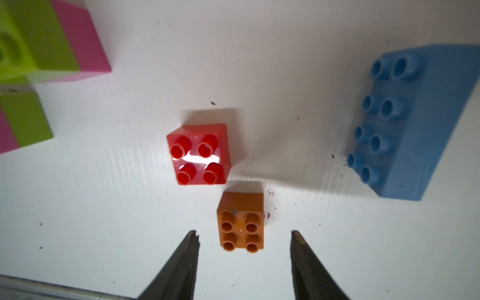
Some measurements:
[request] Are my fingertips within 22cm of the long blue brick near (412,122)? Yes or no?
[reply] yes
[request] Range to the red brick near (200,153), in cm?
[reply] 9.4cm
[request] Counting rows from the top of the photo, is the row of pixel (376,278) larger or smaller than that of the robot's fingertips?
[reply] larger
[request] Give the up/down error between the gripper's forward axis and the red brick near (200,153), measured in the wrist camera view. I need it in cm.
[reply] up: 4.3cm
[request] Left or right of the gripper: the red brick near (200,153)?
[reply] left
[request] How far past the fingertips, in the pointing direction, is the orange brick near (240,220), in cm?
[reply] 1.6cm
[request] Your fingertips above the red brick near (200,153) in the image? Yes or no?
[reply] no
